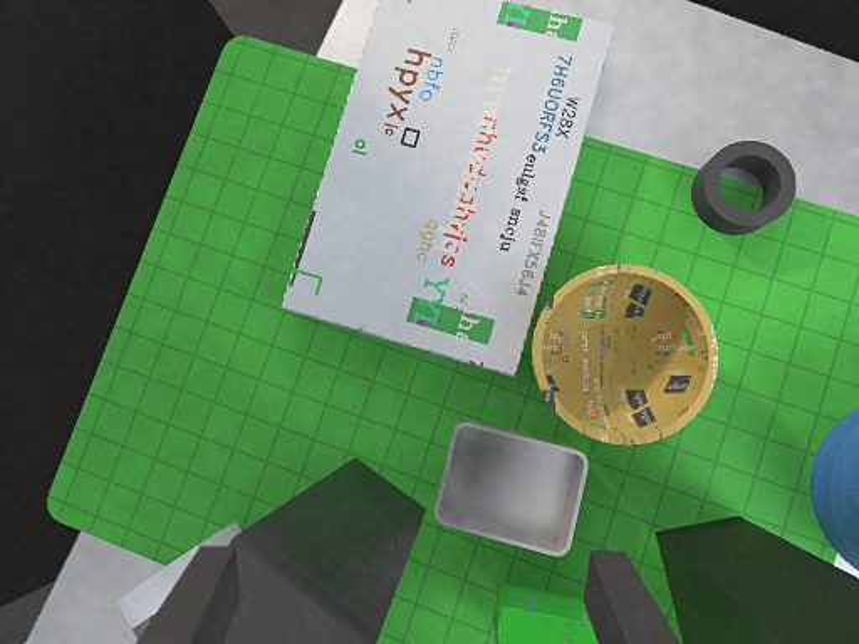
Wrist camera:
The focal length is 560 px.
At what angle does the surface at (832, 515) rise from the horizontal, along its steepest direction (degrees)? 88 degrees
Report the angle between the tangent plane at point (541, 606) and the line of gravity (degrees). 1 degree
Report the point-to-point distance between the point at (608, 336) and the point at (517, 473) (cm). 9 cm
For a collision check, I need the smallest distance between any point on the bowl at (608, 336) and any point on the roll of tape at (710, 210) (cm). 6 cm
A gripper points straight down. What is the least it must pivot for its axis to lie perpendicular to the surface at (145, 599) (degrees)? 8 degrees
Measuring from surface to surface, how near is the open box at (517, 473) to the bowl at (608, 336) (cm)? 1 cm
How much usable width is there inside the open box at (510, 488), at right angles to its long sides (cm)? 5 cm
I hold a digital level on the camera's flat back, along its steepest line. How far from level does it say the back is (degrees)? 7 degrees
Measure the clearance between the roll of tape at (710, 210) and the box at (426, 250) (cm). 7 cm
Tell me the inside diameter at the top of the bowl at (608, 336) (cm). 8 cm
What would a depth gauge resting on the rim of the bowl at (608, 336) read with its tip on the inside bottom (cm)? 4 cm
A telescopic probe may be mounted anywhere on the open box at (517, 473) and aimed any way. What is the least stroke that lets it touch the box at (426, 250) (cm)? 3 cm
